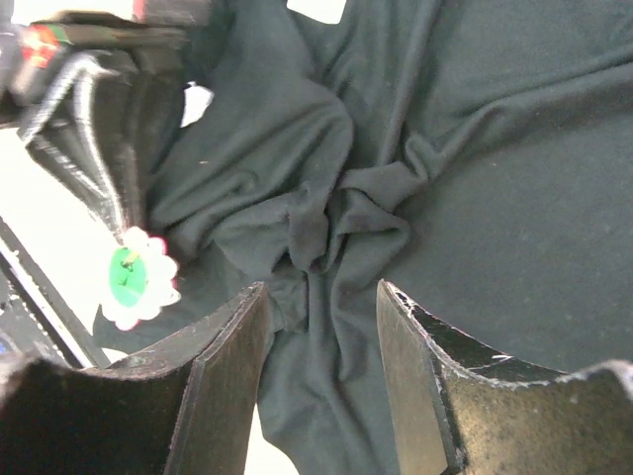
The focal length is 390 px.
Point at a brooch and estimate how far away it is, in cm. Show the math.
Location: (134, 278)
Opposite edges: (136, 324), (151, 236)
Size in pixels = √((151 - 136)² + (324 - 236)²) = 89 px
Actual size ≈ 6.0 cm
Depth = focal length × actual size / size in pixels = 390 × 6.0 / 89 = 26.3 cm
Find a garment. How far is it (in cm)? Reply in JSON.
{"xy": [475, 148], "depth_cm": 22.4}
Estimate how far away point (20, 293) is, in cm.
38.8
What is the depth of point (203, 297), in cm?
30.0
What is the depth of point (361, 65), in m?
0.239
